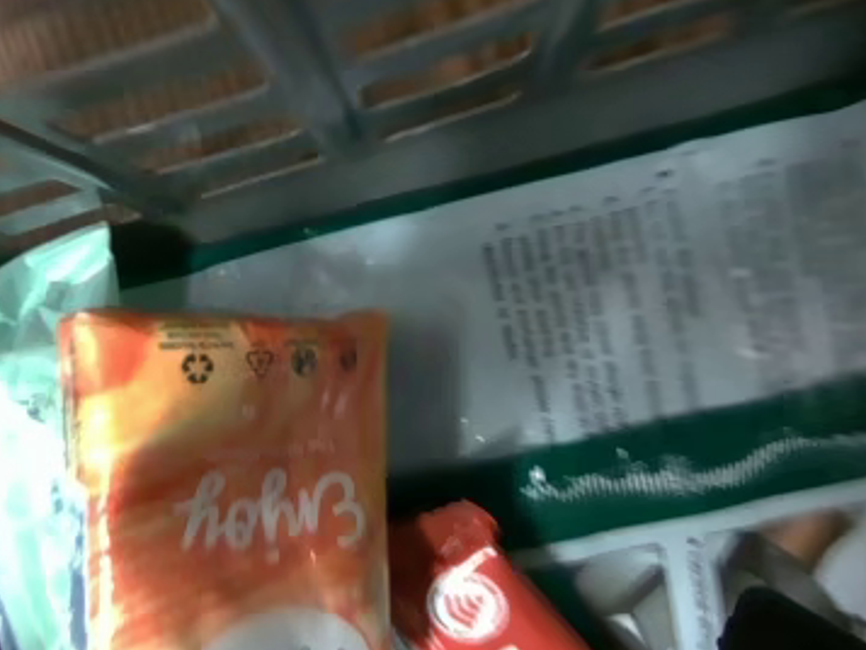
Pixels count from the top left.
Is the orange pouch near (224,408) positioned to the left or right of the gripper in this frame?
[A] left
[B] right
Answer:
[A]
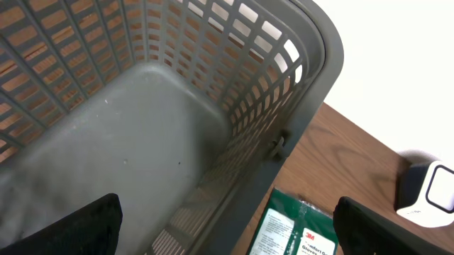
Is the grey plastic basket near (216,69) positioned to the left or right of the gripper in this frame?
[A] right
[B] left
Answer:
[B]
